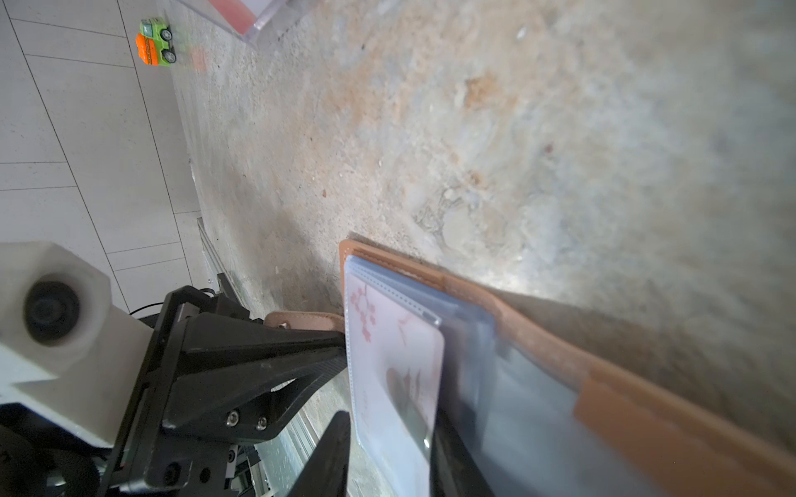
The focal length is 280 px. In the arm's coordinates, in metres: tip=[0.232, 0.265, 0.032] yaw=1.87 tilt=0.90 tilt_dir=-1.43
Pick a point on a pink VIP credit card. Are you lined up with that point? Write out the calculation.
Pink VIP credit card: pixel (394, 342)
Where the gripper would land if lowered straight down: (410, 407)
Gap right in the picture ≈ -0.011 m
Gap up in the picture ≈ 0.019 m
Picture right, in the arm's axes = (cos(yaw), sin(yaw)) = (cos(1.87), sin(1.87)) = (-0.295, 0.956)
Picture up, in the arm's axes = (-sin(yaw), cos(yaw)) = (-0.956, -0.295)
Move = gap right × picture right + gap up × picture up = -0.011 × (-0.295, 0.956) + 0.019 × (-0.956, -0.295) = (-0.015, -0.016) m
Goal = tip + move = (0.232, 0.265) + (-0.015, -0.016) = (0.217, 0.249) m
Length of the move = √((-0.015)² + (-0.016)²) = 0.022 m
Lined up (within 0.02 m)? 0.022 ≥ 0.02, so no
